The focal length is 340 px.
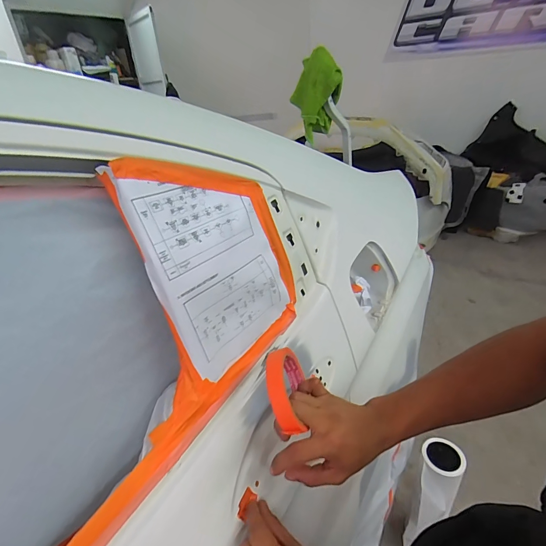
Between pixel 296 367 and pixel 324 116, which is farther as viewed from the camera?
pixel 324 116

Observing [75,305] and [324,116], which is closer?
[75,305]

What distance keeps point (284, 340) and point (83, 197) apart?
12.48 inches

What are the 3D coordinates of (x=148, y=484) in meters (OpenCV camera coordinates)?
(-0.124, 0.210, 0.333)

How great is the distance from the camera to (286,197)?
0.56 meters

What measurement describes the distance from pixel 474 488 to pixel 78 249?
1756mm

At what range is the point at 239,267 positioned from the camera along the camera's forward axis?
44.6 centimetres

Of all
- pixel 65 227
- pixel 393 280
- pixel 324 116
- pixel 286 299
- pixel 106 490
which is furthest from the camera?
pixel 324 116

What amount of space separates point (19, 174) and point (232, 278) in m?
0.24

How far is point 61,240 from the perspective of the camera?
33.7cm

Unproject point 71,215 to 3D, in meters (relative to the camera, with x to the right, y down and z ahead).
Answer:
(-0.211, -0.060, 0.353)

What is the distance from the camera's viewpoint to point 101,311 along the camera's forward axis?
362 millimetres

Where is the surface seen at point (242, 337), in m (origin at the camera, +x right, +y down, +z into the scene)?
(-0.041, 0.086, 0.448)

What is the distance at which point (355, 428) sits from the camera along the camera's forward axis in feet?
1.26

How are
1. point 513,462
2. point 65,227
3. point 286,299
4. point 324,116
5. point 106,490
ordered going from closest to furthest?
point 65,227, point 106,490, point 286,299, point 324,116, point 513,462

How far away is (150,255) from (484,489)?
67.62 inches

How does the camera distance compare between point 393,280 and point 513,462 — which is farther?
point 513,462

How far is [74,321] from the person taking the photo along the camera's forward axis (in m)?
0.35

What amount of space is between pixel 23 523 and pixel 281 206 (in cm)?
48.8

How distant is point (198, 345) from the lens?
15.20 inches

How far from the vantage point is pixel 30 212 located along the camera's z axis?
1.066ft

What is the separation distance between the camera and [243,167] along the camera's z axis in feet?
1.59

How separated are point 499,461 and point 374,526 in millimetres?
873
